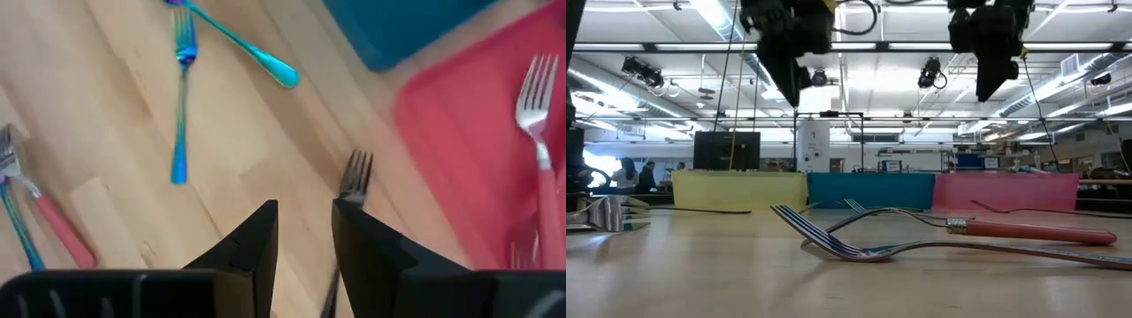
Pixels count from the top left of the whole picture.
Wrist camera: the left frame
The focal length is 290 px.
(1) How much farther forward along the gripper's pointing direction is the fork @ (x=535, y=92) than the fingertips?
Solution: 16 centimetres more.
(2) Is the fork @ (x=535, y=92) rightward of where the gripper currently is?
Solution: yes
